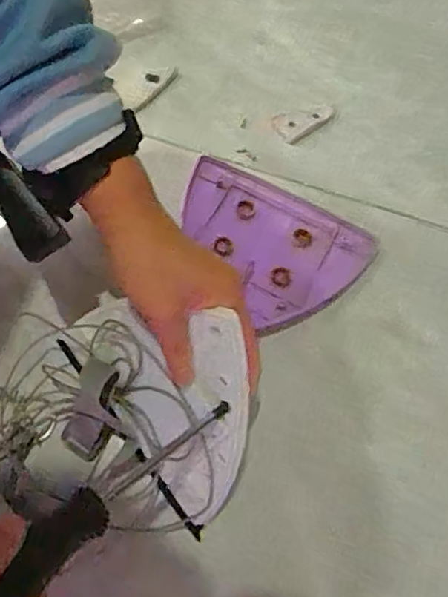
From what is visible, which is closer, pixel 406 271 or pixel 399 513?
pixel 399 513

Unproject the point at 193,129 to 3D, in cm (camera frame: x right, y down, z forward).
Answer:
(-2.8, -15.7, 51.4)

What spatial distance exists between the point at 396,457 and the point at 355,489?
0.037 meters

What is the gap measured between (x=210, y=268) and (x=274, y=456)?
166 mm

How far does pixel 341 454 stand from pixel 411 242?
0.594ft

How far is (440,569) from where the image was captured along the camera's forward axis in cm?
41.8

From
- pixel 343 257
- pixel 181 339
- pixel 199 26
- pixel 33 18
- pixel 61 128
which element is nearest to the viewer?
pixel 33 18

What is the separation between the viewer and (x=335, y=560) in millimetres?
415

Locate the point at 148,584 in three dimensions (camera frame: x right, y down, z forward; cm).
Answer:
(-5.2, 18.4, 40.3)

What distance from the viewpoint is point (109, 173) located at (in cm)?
31.0

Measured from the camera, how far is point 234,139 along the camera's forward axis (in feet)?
1.690

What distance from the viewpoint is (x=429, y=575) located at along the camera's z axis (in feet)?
1.366

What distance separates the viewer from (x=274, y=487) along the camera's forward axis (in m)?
0.428

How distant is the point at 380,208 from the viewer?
1.660ft

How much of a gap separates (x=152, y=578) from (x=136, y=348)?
15.1cm

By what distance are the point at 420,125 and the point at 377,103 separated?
0.144ft

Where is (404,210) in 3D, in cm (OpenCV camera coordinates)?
(15.3, -7.7, 50.7)

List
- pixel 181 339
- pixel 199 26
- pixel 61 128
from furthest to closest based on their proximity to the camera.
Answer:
pixel 199 26 > pixel 181 339 > pixel 61 128

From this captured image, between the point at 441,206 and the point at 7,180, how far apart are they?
36.4 centimetres

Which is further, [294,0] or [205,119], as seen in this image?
[294,0]

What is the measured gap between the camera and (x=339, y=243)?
0.479 meters

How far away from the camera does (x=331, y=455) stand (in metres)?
0.439

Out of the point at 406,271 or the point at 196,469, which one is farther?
the point at 406,271
